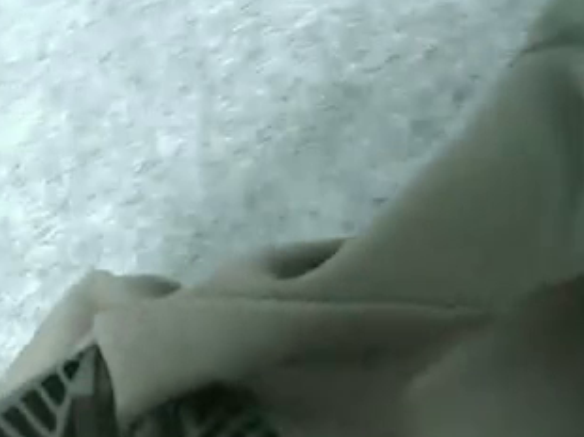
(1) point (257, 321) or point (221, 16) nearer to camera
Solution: point (257, 321)
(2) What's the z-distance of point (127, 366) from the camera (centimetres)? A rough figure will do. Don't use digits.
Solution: twelve centimetres
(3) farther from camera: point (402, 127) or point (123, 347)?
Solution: point (402, 127)
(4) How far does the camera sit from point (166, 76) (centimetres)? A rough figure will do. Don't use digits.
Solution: twenty-nine centimetres
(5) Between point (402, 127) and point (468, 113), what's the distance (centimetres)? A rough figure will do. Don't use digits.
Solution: two centimetres
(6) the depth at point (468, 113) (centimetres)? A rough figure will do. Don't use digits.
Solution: twenty-six centimetres
